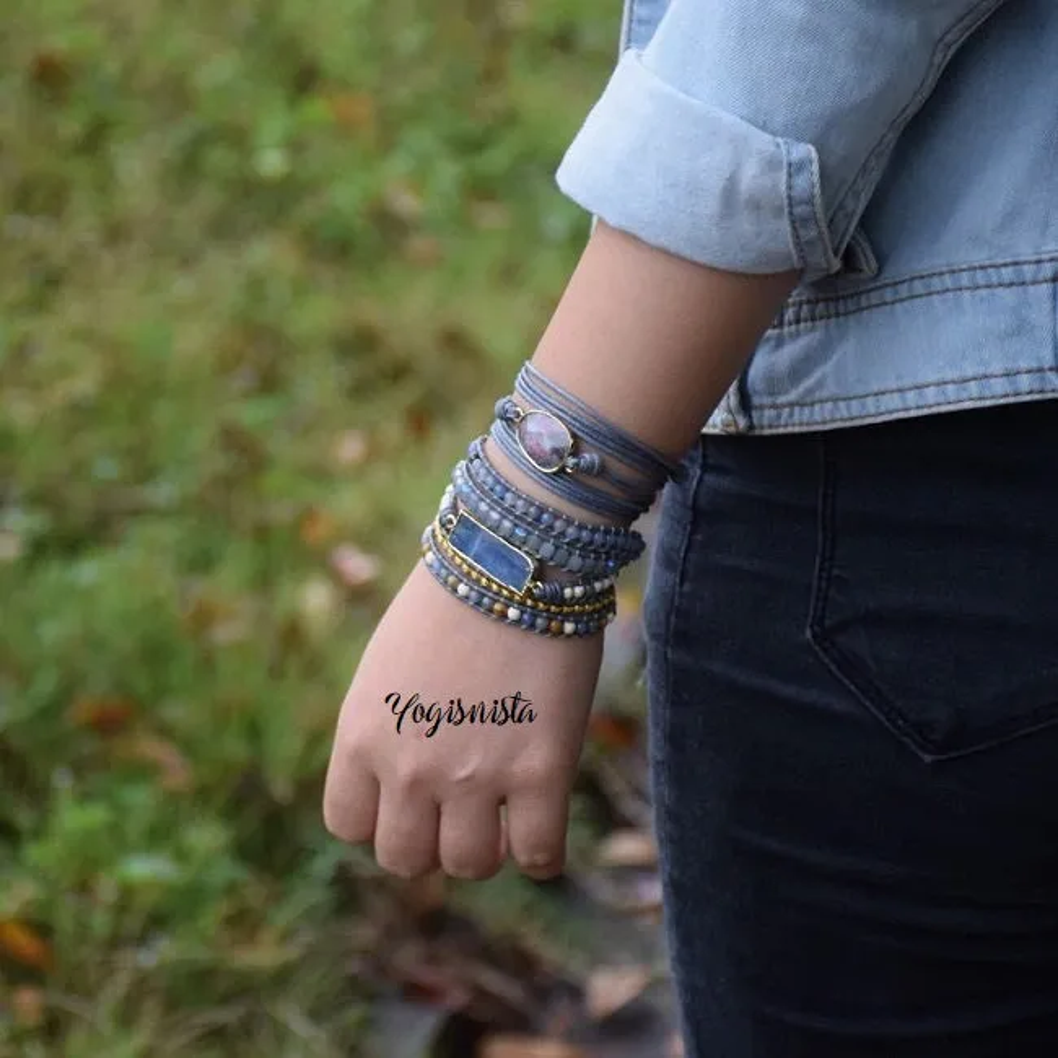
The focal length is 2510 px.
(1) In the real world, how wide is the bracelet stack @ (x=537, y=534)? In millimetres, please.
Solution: That'd be about 66 mm.
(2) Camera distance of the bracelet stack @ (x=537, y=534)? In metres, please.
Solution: About 0.81 m.
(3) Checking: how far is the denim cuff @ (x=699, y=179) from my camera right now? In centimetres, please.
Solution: Roughly 77 cm.
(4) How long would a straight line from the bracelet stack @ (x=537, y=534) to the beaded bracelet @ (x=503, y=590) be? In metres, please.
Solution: About 0.02 m, straight-line.
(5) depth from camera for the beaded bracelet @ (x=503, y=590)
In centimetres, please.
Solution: 81 cm, roughly.
